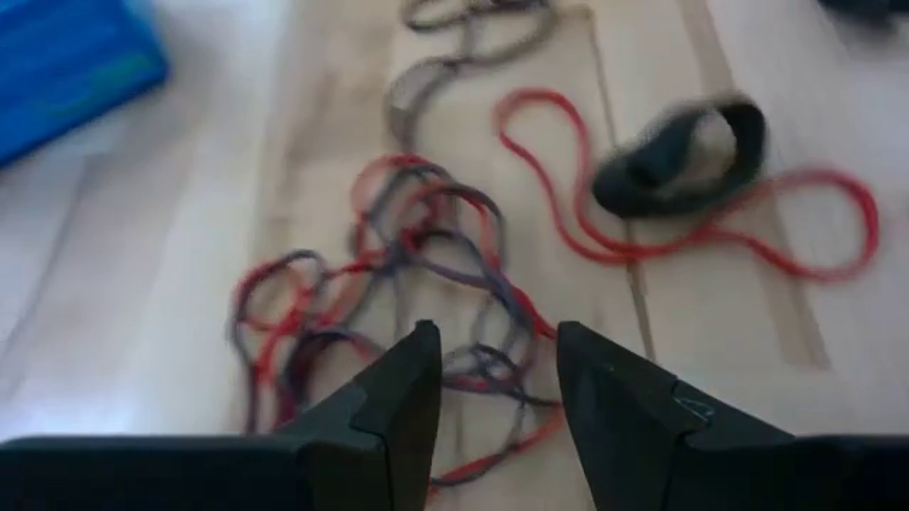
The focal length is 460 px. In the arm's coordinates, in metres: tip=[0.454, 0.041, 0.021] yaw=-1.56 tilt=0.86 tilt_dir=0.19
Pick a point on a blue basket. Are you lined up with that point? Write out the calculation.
Blue basket: at (83, 61)
Spot straight below the gripper: (512, 368)
Offset right in the image ≈ -0.177 m
Offset up in the image ≈ 0.135 m
Image right, in the arm's axes = (cos(yaw), sin(yaw)) = (cos(-1.56), sin(-1.56)) = (0.011, -1.000)
Image up, in the arm's axes = (-sin(yaw), cos(yaw)) = (1.000, 0.011)
Move = offset right * image right + offset up * image up = -0.177 * (0.011, -1.000) + 0.135 * (1.000, 0.011) = (0.133, 0.178) m
Goal = tip + move = (0.454, 0.041) + (0.133, 0.178) = (0.587, 0.219) m
Length of the move = sqrt(0.133^2 + 0.178^2) = 0.222 m
Lined up (within 0.02 m)? 0.222 >= 0.02, so no
